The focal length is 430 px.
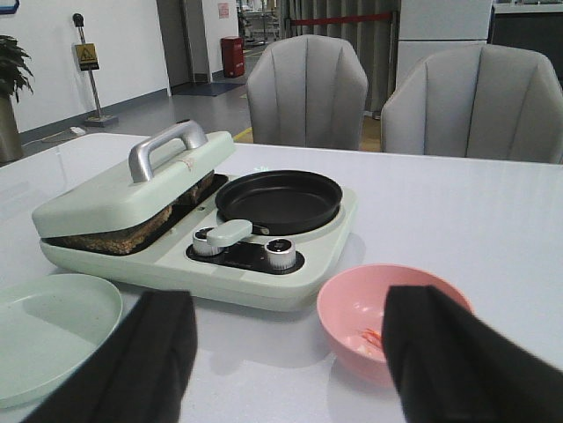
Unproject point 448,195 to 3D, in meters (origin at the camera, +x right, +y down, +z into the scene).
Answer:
(0.278, -0.010, 0.715)

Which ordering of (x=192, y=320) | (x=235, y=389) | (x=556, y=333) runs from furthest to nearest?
(x=556, y=333), (x=235, y=389), (x=192, y=320)

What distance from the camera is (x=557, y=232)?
0.59 metres

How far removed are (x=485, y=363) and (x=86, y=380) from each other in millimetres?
66

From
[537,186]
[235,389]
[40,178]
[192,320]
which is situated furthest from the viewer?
[40,178]

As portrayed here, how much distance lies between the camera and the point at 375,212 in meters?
0.67

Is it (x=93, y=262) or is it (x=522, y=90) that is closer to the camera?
(x=93, y=262)

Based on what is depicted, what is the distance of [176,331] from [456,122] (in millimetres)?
1322

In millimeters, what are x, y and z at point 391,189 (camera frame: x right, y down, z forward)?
(193, -21, 747)

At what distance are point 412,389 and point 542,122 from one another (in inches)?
48.39

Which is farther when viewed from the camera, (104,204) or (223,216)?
(223,216)

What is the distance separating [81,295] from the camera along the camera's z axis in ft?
1.65

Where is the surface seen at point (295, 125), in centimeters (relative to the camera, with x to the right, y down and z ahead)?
(6.8, -32.4, 185.3)

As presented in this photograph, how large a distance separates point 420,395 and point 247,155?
88.1cm

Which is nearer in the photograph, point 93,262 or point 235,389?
point 235,389

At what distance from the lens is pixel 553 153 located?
3.561 feet

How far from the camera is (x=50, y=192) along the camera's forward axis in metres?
0.81

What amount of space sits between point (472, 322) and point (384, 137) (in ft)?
4.03

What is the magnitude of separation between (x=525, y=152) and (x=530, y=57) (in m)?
0.26

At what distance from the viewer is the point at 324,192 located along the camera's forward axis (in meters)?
0.59

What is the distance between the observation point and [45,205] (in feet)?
1.68

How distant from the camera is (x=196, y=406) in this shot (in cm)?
36.6

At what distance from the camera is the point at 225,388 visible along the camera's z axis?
0.38 metres
